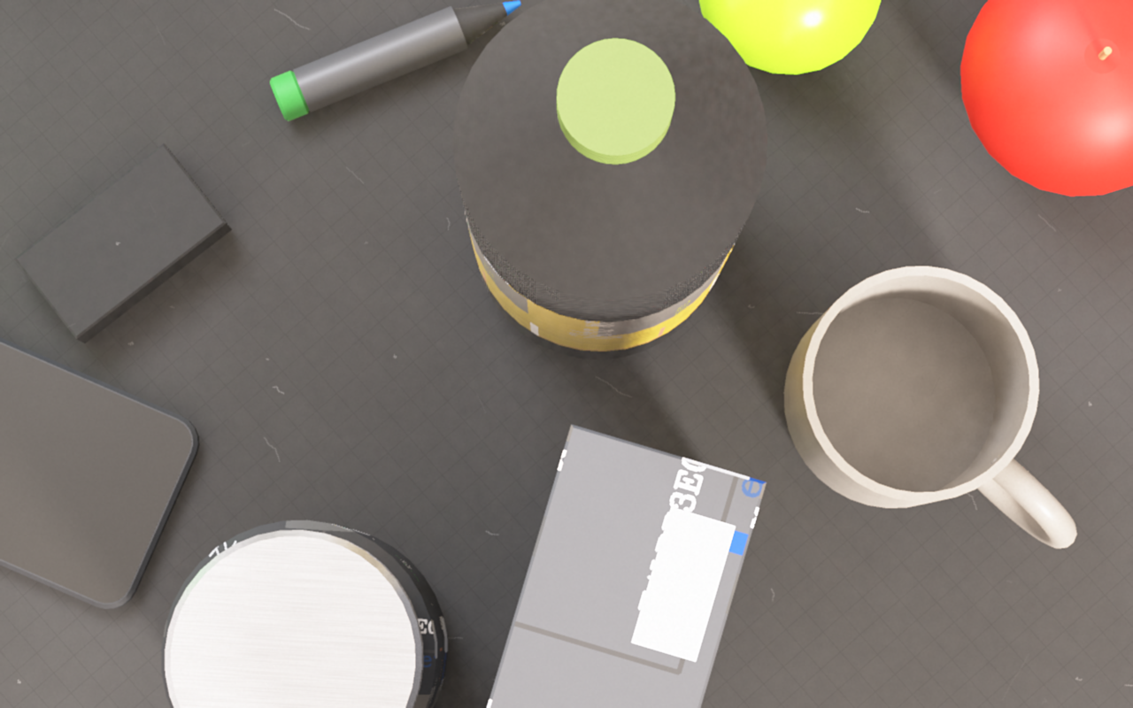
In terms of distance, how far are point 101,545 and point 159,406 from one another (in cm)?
5.3

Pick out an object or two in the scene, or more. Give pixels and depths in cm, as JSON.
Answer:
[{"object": "marker", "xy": [384, 57], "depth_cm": 107.3}]

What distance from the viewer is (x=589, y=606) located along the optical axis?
0.865m

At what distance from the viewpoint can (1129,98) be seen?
3.330 feet

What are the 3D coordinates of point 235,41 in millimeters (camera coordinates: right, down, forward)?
(-118, -112, 1090)

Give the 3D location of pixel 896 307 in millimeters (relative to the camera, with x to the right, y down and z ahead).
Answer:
(116, -16, 1080)

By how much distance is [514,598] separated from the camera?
3.528ft

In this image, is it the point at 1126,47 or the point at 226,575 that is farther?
the point at 1126,47

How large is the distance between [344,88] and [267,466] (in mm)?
136

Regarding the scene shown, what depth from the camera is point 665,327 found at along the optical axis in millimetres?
1008

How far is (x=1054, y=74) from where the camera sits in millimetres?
1015

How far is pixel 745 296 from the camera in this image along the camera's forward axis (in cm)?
108.4

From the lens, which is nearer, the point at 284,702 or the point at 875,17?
the point at 284,702

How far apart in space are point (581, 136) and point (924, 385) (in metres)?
0.334

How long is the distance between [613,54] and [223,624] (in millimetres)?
254

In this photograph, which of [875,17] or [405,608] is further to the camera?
[875,17]

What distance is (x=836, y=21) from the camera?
1039 millimetres

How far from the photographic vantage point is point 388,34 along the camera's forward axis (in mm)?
1077
